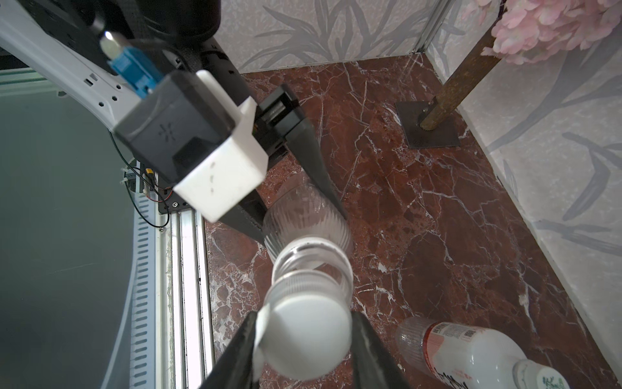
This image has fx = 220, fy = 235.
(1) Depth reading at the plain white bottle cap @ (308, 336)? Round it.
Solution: roughly 8 centimeters
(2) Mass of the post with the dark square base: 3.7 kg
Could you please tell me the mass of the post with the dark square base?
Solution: 3.7 kg
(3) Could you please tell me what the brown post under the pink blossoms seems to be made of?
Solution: It looks like wood.
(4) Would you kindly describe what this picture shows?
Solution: A black and white robotic gripper holds a white-capped bottle close to the camera, with another bottle lying on a marbled reddish-brown surface and pink blossoms near a patterned wall.
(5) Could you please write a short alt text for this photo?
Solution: A robotic gripper holds a clear bottle with a white cap above a reddish-brown marbled surface.
